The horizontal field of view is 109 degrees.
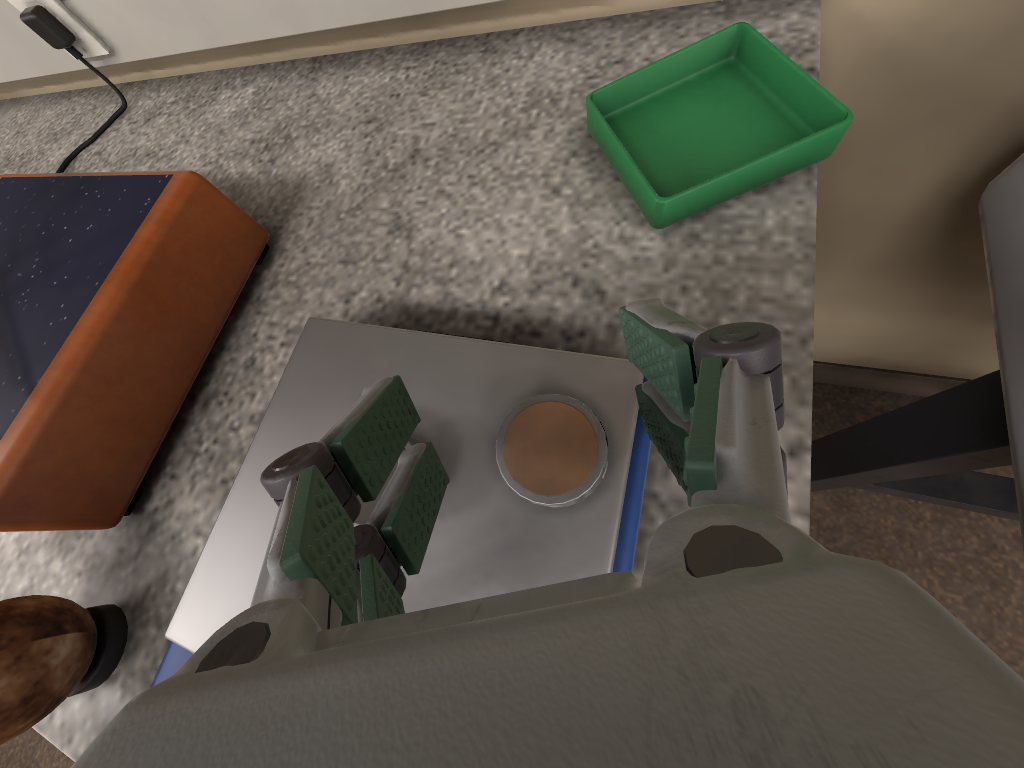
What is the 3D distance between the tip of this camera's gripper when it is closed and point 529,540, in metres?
0.09

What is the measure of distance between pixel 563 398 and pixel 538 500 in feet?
0.16

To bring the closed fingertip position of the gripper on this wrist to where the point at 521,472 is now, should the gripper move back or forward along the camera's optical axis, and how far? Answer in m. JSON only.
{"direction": "forward", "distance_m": 0.046}

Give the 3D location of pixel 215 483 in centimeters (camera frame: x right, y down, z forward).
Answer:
(-24.6, 8.3, 30.6)

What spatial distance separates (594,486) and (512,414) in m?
0.05

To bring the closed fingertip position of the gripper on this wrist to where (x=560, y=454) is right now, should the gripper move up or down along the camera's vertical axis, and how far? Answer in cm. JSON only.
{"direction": "down", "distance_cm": 2.1}

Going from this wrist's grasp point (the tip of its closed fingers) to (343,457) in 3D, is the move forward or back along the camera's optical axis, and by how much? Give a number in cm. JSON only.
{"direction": "back", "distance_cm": 3.2}

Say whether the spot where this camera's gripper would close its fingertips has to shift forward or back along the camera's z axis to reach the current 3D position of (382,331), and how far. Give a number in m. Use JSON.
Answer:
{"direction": "forward", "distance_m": 0.123}

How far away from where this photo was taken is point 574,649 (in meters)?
0.03

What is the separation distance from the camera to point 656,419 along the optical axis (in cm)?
11.5

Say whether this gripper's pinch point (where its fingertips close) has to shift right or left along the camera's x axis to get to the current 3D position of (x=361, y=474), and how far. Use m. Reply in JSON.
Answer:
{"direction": "left", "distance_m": 0.045}

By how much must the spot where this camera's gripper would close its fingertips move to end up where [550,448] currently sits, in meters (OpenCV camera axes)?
(0.014, 0.019, 0.047)

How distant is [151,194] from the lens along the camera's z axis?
1.020ft

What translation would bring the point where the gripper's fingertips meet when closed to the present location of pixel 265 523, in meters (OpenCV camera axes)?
(-0.154, 0.073, 0.095)

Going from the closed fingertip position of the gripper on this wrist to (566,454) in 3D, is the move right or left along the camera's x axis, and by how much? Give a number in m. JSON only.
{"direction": "right", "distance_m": 0.021}

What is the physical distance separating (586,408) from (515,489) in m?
0.05

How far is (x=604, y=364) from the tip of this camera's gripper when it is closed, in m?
0.09

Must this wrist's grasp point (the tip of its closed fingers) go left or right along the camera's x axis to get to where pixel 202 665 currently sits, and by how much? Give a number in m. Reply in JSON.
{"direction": "left", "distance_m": 0.040}

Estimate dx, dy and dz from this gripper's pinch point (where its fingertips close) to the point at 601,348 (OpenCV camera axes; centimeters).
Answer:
(6.0, -3.8, 13.7)

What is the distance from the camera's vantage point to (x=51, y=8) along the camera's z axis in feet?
1.62
